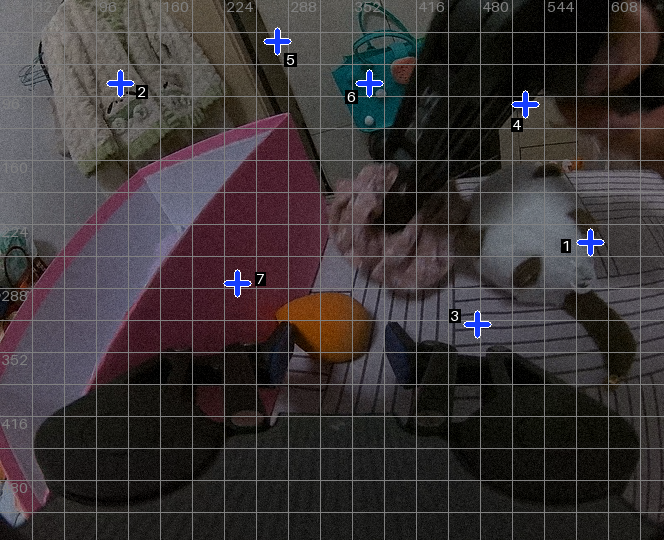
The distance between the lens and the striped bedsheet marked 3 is 167 millimetres.
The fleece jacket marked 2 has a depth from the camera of 623 millimetres.
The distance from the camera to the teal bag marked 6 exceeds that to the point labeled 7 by 532 millimetres.
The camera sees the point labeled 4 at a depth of 98 millimetres.
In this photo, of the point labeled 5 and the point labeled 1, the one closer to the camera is the point labeled 1.
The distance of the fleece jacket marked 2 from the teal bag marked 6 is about 704 millimetres.
